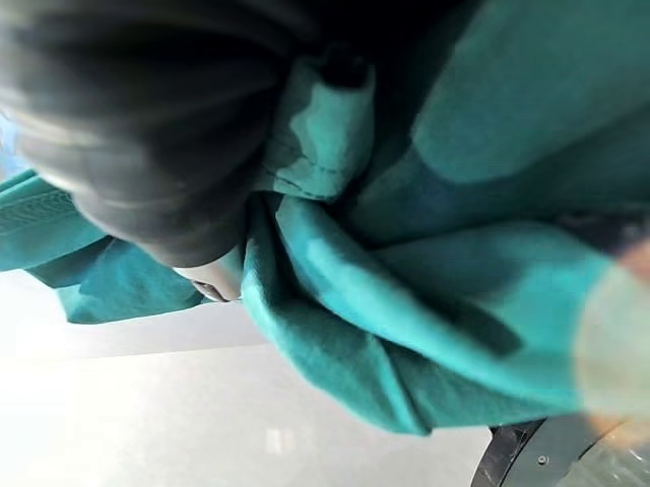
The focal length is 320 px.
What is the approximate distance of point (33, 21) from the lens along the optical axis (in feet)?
0.137

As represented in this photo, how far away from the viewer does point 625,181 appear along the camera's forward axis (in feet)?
0.238

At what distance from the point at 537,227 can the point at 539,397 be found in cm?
4.1

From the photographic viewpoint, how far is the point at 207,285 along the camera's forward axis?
0.091m

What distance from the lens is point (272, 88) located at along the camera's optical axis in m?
0.066

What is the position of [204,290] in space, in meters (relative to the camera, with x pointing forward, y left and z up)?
(0.097, 0.032, -0.010)

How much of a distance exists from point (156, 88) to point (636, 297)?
0.106 metres

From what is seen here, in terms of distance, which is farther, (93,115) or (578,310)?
(578,310)

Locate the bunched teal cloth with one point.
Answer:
[426,265]

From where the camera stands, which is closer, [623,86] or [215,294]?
[623,86]

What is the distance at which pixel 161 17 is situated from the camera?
0.154ft

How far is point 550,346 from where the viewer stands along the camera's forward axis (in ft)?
0.245

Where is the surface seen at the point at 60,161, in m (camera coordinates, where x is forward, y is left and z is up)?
(0.061, 0.047, 0.018)

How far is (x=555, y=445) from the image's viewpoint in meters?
0.255

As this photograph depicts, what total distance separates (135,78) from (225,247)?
4.0cm

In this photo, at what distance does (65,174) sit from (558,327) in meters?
0.111

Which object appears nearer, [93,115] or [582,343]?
[93,115]

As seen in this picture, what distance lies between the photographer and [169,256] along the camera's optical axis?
8.1 cm
